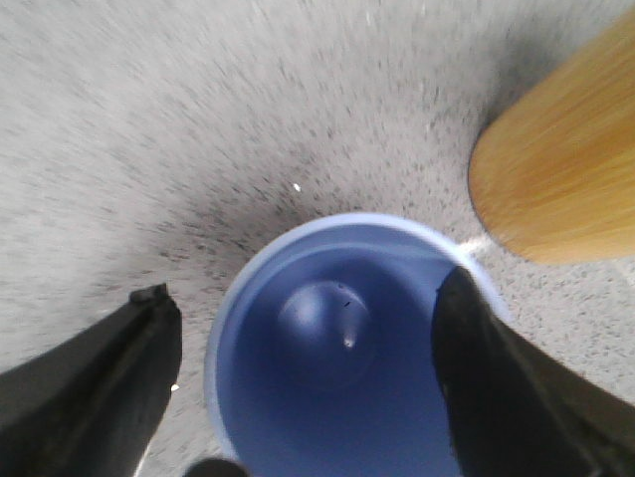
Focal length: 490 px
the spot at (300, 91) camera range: 24 cm
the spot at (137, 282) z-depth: 22 cm
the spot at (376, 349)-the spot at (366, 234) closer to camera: The spot at (366, 234)
